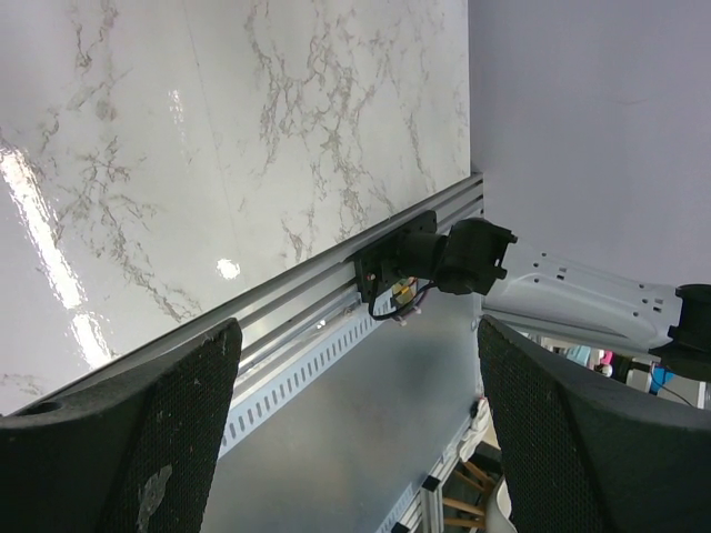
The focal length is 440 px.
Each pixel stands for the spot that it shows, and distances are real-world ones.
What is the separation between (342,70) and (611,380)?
0.451 metres

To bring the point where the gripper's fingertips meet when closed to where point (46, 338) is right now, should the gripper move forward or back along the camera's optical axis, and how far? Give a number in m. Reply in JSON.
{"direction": "forward", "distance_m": 0.129}

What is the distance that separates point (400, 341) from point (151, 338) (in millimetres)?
389

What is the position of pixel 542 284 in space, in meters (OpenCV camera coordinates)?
(0.204, 0.019, 0.489)

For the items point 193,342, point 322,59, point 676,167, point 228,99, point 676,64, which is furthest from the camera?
point 676,167

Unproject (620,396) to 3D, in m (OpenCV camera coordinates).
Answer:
(0.048, 0.024, 0.080)

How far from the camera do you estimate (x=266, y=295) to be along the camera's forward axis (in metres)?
0.426

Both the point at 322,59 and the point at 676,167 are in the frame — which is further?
the point at 676,167

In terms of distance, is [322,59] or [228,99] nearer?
[228,99]

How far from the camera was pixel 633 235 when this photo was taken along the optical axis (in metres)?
0.714

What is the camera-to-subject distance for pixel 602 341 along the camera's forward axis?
2.542 feet

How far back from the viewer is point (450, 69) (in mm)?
664

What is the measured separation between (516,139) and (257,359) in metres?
0.591

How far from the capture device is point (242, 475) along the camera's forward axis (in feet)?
1.411

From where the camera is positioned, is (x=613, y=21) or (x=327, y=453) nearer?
(x=327, y=453)

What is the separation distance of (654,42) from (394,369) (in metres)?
0.590

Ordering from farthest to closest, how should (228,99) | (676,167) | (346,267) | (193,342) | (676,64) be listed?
(676,167), (676,64), (346,267), (228,99), (193,342)

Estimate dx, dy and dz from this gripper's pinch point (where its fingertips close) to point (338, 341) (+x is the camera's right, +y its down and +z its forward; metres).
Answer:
(-0.027, 0.070, 0.377)

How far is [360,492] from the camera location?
2.032ft

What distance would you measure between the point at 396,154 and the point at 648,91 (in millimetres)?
389

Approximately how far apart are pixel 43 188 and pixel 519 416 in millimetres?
295

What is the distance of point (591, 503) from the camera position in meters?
0.074

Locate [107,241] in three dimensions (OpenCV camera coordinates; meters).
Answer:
(-0.177, -0.019, 0.299)

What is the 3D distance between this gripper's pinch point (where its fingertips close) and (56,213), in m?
0.233

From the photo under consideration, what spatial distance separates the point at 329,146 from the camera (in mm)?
467

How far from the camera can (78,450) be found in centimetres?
6.6

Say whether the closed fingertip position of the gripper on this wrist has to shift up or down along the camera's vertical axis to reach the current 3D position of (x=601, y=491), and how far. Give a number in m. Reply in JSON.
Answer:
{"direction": "down", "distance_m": 0.018}
